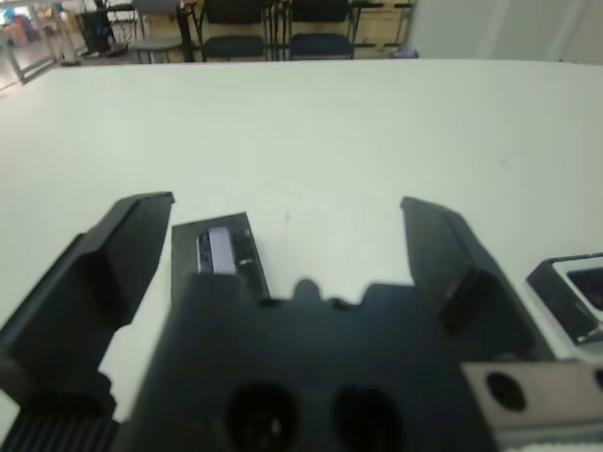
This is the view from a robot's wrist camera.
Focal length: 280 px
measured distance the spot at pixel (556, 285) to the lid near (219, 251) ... 8.3 inches.
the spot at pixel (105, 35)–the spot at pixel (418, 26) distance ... 128.2 inches.
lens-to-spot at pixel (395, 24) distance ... 93.4 inches.
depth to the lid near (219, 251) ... 7.0 inches.
